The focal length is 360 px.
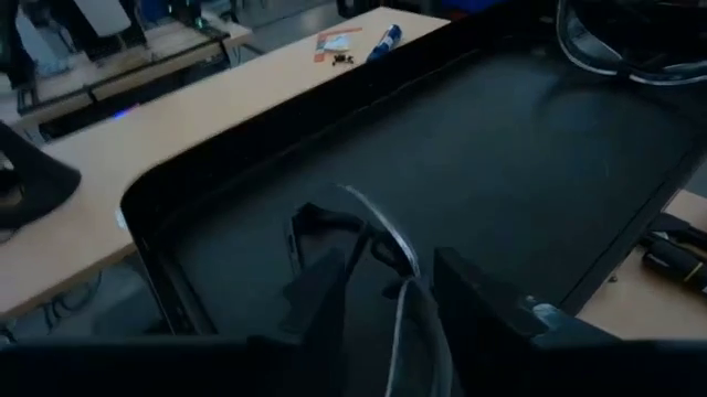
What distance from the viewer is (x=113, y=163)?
3.449 ft

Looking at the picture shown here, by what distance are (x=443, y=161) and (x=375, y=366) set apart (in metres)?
0.15

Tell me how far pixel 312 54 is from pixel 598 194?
1424 mm

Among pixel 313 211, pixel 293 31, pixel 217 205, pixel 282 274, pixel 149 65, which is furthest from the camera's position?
pixel 293 31

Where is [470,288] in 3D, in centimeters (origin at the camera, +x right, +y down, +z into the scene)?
(2.5, 1.9, 7.8)

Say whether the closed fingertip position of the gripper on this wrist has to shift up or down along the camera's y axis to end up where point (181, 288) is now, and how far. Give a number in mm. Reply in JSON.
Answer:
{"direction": "down", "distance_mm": 30}

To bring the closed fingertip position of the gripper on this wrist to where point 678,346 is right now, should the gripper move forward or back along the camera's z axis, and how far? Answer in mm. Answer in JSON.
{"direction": "back", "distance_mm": 74}

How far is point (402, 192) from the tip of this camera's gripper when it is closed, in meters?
0.13

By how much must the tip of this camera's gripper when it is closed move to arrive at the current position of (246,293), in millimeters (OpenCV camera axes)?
(-70, 31, 85)

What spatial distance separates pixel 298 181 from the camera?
0.26 metres

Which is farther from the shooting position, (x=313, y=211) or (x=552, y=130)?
(x=552, y=130)

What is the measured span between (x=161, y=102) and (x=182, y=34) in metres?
0.87

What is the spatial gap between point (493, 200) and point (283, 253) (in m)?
0.13

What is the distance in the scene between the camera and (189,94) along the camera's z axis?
4.426 ft

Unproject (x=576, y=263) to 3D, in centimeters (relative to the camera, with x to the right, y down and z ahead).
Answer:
(10.9, 3.1, 17.6)

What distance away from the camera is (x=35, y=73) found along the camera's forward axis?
1.77 metres

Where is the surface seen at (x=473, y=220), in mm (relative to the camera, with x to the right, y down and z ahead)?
(68, 11, 207)

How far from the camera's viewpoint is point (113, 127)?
1234 millimetres

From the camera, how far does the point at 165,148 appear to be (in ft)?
3.53

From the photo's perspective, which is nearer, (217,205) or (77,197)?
(217,205)

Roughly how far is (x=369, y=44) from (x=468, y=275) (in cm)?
150.3

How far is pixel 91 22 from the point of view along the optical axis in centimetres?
156.7

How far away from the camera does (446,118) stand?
11.33 inches

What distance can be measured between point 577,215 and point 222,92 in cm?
134.9

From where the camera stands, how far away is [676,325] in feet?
1.67

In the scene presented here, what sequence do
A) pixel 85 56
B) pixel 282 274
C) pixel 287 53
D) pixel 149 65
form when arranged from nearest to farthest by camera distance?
pixel 282 274 → pixel 287 53 → pixel 149 65 → pixel 85 56

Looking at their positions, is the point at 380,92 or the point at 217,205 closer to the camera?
the point at 217,205
